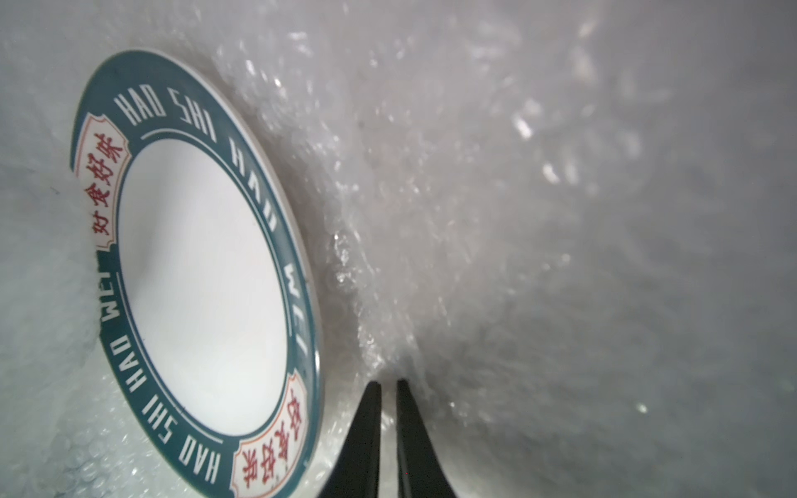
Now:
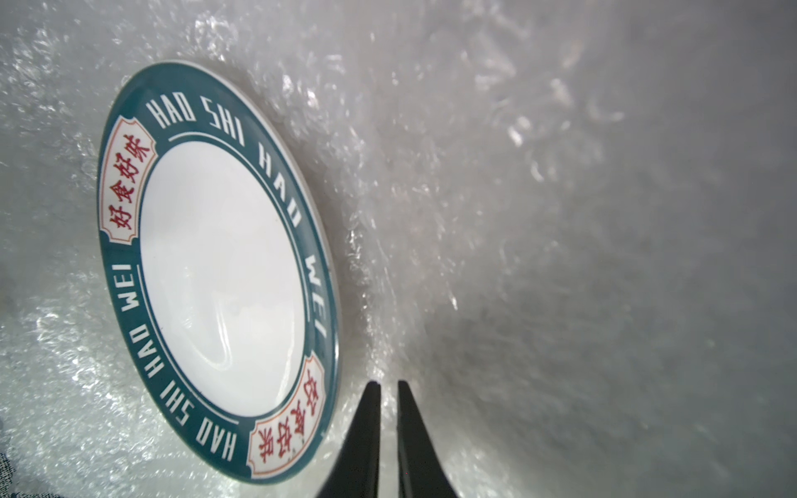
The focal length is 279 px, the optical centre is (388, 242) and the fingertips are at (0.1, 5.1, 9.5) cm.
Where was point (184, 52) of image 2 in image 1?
[146, 37]
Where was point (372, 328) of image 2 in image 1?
[360, 338]
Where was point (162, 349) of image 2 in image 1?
[144, 362]
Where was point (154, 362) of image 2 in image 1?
[136, 375]
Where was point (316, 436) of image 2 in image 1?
[299, 465]
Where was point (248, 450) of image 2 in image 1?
[231, 473]
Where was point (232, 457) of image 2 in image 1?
[216, 479]
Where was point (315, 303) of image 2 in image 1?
[295, 316]
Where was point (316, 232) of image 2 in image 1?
[291, 240]
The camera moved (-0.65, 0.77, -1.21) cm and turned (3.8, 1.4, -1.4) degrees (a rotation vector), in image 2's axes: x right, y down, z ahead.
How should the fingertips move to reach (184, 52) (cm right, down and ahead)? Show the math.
In image 1: (146, 37)
Lens distortion: small
Corrected for the turn = (146, 37) rotated by (-3.8, -1.4, 1.4) degrees = (150, 55)
Disparity in x = 150 − 184 = -34 px
Pixels from centre = 150 − 388 = -238 px
Depth = (focal length × move right − pixels from centre × move ahead) ÷ disparity = (279 × (-0.65) − (-238) × (-1.21)) ÷ (-34) = (-181.35 − 287.98) ÷ (-34) = -469.33 ÷ (-34) = 13.8 cm
Right of the camera ≈ -10.1 cm
Down from the camera ≈ -8.8 cm
Offset = (right, down, depth) − fingertips = (-10.1, -8.8, 13.8) − (0.1, 5.1, 9.5) = (-10.2, -13.9, 4.3) cm
Between the fingers? no
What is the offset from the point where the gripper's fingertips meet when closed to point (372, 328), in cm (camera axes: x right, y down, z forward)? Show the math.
In image 1: (360, 338)
Lens distortion: small
Corrected for the turn = (360, 338) rotated by (-3.8, -1.4, 1.4) degrees = (350, 359)
Disparity in y = 359 − 328 = 31 px
Pixels from centre = 359 − 242 = 117 px
Depth = (focal length × move down − pixels from centre × move ahead) ÷ disparity = (279 × 0.77 − 117 × (-1.21)) ÷ 31 = (214.83 − (-141.57)) ÷ 31 = 356.4 ÷ 31 = 11.5 cm
Right of the camera ≈ -0.7 cm
Down from the camera ≈ 3.3 cm
Offset = (right, down, depth) − fingertips = (-0.7, 3.3, 11.5) − (0.1, 5.1, 9.5) = (-0.8, -1.8, 2.0) cm
Between the fingers? no
